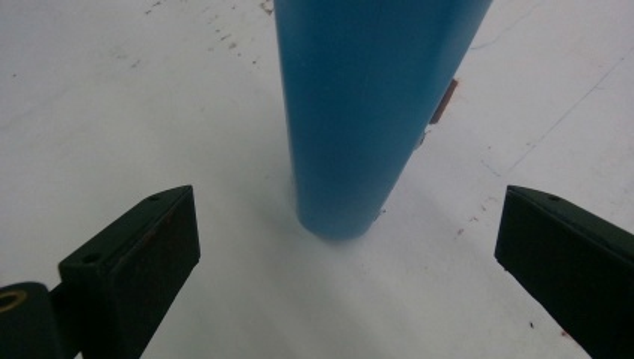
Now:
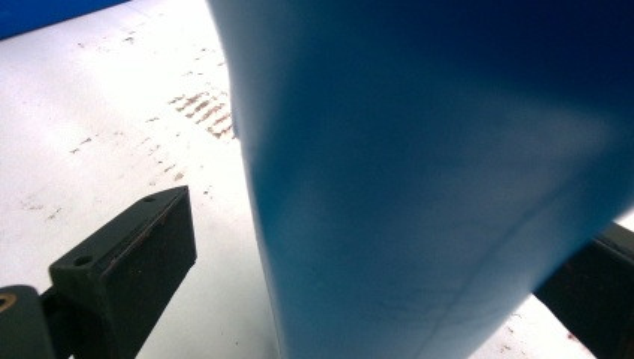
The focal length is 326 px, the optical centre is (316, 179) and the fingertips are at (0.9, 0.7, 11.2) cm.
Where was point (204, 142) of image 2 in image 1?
[256, 17]
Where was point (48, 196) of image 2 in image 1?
[130, 49]
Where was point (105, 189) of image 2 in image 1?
[173, 48]
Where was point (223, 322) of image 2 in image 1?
[257, 161]
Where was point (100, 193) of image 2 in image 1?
[170, 52]
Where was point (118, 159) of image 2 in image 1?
[183, 24]
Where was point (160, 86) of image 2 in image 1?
out of view
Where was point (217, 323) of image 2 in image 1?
[253, 162]
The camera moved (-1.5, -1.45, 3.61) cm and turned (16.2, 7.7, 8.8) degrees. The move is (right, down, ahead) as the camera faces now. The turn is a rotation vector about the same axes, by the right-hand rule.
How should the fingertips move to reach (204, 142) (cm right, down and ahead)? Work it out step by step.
In image 1: (256, 17)
Lens distortion: small, but there's too little parallax to triangulate reliably
Estimated depth ≈ 22.4 cm
Right of the camera = (x - centre x) · depth / focal length = (204 - 316) · 22.4 / 326 = -7.7 cm
Down from the camera = (y - centre y) · depth / focal length = (142 - 179) · 22.4 / 326 = -2.5 cm
From the fingertips = (right, down, depth) - fingertips = (-7.7, -2.5, 22.4) - (0.9, 0.7, 11.2) = (-8.6, -3.2, 11.2) cm
Between the fingers? no
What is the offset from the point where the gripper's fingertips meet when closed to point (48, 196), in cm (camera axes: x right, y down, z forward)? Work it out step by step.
In image 1: (130, 49)
Lens distortion: small, but there's too little parallax to triangulate reliably
Estimated depth ≈ 18.9 cm
Right of the camera ≈ -15.7 cm
Down from the camera ≈ 1.0 cm
From the fingertips = (right, down, depth) - fingertips = (-15.7, 1.0, 18.9) - (0.9, 0.7, 11.2) = (-16.6, 0.3, 7.7) cm
Between the fingers? no
